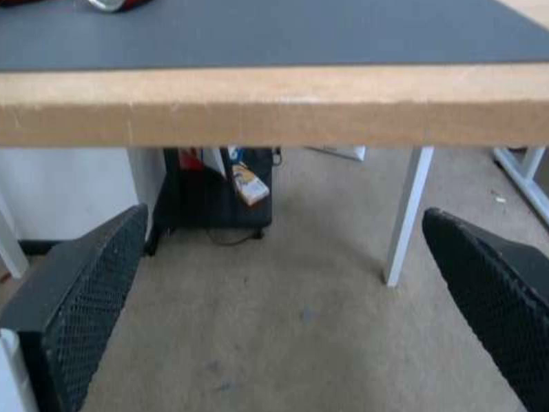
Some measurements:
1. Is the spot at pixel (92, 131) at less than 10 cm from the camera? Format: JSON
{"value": false}
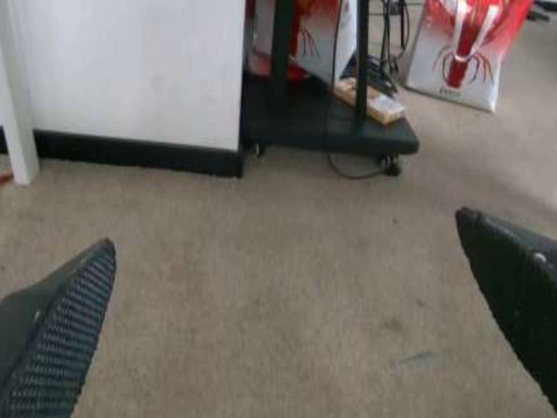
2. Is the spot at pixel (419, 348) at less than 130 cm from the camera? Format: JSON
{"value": true}
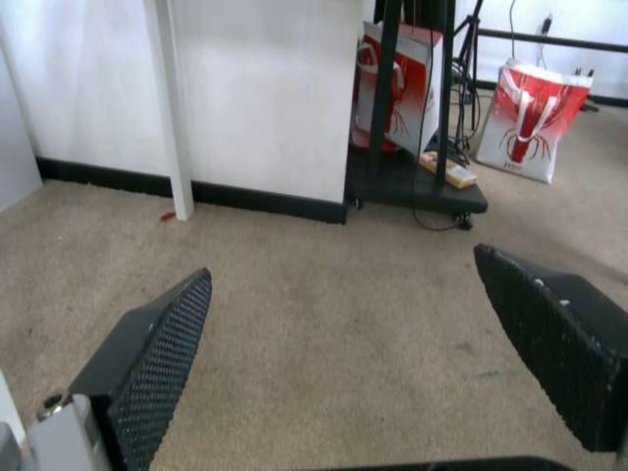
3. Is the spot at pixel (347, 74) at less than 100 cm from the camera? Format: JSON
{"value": true}
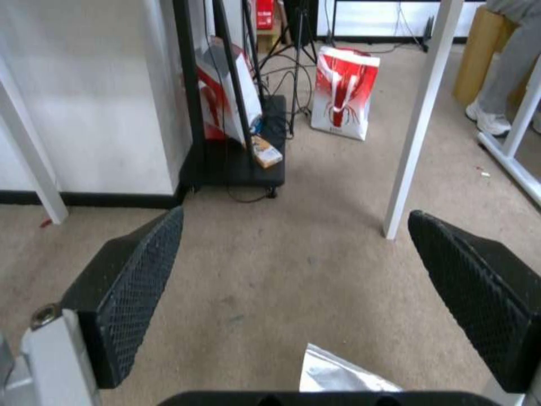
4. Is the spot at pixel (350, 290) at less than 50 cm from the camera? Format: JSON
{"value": false}
